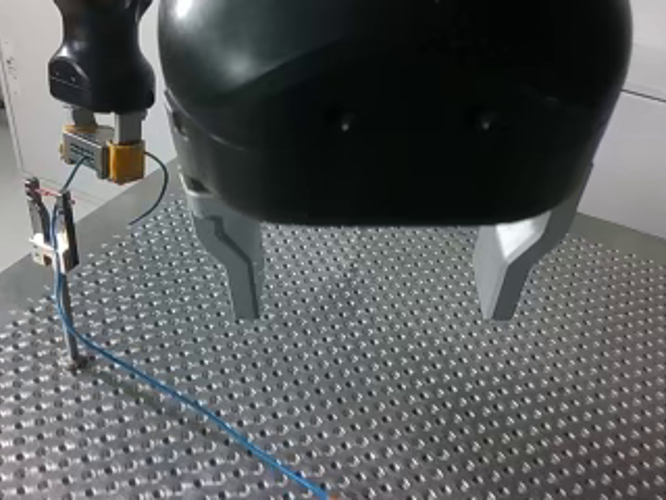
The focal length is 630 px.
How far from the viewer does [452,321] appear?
62.1 cm

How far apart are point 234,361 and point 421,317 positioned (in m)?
0.191

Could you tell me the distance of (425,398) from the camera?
53.8 cm

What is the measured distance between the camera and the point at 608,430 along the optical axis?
533 mm

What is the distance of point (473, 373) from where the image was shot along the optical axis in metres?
0.568

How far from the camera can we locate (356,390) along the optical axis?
533 millimetres

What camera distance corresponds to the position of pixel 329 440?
1.598 feet

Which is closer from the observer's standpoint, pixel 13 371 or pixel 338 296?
pixel 13 371

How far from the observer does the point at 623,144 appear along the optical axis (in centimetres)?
119.2

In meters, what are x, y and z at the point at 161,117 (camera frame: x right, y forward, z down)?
(-0.433, 1.603, -0.333)

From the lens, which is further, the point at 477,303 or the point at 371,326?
the point at 477,303

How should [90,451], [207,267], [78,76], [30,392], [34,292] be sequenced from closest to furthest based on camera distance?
[90,451]
[30,392]
[78,76]
[34,292]
[207,267]

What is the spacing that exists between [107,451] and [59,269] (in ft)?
0.446

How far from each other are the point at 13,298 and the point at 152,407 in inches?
7.19

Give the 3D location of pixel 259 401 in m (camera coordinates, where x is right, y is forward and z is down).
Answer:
(-0.060, 0.510, 0.123)

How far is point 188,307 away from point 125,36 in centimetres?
24.1

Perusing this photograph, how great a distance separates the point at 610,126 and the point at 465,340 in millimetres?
770

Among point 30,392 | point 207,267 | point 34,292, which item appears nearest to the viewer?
point 30,392

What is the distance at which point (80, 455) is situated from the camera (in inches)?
17.69

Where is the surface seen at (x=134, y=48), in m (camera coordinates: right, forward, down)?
(-0.170, 0.545, -0.171)

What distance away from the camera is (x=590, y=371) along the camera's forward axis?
59.0 cm

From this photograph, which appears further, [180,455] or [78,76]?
[78,76]

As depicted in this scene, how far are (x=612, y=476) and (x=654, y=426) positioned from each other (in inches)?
3.08
